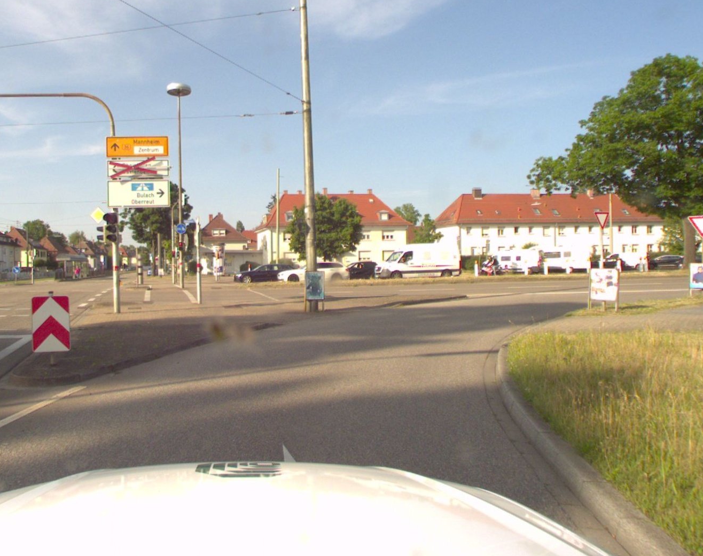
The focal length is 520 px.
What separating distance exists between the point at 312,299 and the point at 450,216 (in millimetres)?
69635

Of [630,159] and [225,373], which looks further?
[630,159]

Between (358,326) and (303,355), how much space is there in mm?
4265

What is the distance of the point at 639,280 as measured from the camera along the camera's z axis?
35199 millimetres

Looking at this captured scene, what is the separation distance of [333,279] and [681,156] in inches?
936

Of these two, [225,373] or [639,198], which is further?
[639,198]

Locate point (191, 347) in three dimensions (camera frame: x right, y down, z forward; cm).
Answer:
(-298, 127, 918)

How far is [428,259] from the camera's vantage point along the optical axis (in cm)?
3779

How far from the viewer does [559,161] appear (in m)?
41.8

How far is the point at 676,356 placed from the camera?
8.14 m

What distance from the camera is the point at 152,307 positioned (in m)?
17.5

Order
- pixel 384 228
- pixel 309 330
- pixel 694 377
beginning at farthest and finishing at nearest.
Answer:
1. pixel 384 228
2. pixel 309 330
3. pixel 694 377

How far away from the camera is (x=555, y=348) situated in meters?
8.40

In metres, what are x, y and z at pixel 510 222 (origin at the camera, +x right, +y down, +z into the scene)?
(21.56, -8.00, 81.86)

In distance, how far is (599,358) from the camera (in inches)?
291

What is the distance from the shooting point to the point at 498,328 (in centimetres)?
1333

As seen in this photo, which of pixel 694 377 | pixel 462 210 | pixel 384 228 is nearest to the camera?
pixel 694 377

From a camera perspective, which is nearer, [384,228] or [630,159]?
[630,159]

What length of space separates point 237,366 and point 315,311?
8.74m

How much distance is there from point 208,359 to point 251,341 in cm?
194

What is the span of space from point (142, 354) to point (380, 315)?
30.1 feet

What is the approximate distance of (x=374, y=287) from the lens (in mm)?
30041

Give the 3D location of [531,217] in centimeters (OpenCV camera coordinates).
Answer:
(2498, -883, 8413)
